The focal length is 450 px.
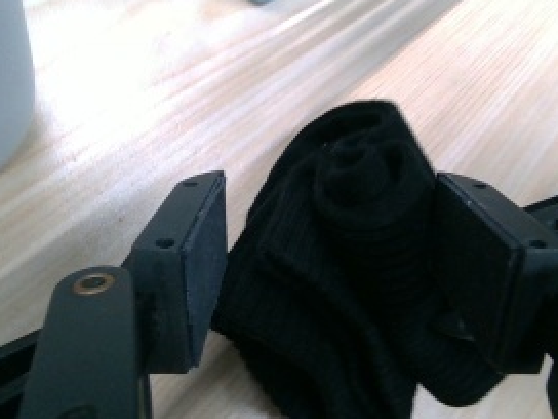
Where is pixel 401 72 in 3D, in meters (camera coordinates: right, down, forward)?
(0.052, -0.057, 0.185)

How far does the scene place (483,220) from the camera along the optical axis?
7.4 cm

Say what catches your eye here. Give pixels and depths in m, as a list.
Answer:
- rolled black sock (347, 270): 0.110 m

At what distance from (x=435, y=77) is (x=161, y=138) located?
0.401 ft

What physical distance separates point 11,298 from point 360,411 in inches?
3.71

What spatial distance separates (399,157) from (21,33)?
0.263ft

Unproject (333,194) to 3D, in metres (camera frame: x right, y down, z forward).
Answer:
(0.012, -0.003, 0.094)

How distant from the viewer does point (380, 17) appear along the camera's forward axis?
19.1 cm

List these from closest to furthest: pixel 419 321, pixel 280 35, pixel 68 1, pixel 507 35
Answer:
pixel 419 321, pixel 68 1, pixel 280 35, pixel 507 35

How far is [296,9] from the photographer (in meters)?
0.176

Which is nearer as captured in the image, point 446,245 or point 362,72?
point 446,245

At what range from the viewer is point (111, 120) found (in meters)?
0.138

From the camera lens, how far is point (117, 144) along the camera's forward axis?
0.446 ft

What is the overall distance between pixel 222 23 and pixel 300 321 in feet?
0.361

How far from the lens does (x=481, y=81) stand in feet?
0.658

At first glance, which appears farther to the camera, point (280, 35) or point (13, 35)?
point (280, 35)

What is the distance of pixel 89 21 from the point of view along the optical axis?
0.475 feet

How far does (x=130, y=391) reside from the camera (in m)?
0.047
